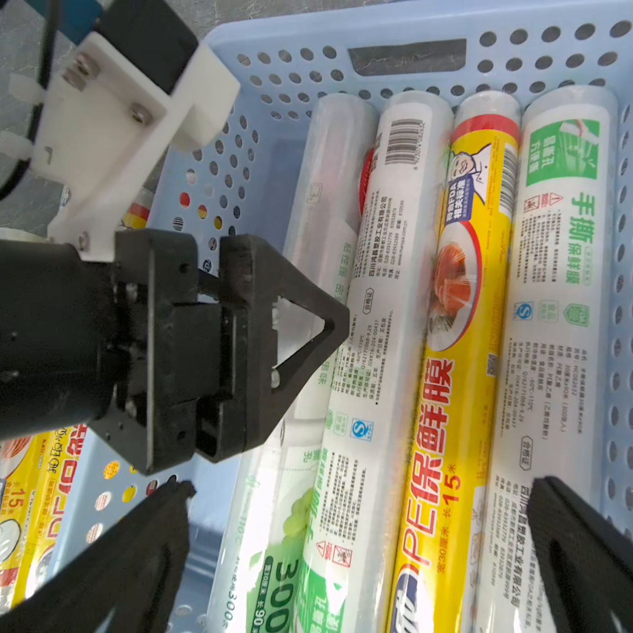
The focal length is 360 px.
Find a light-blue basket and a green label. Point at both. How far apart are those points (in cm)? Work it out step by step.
Light-blue basket: at (520, 47), depth ≈ 18.7 cm
Green label: at (566, 141), depth ≈ 18.4 cm
Difference in the image plane ≈ 5.3 cm
Depth difference = 18.7 - 18.4 = 0.3 cm
Total distance = sqrt(difference in the image plane^2 + depth difference^2) = sqrt(5.3^2 + 0.3^2) = 5.3 cm
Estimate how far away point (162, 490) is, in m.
0.090
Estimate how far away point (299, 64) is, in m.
0.225
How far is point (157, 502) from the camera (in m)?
0.086
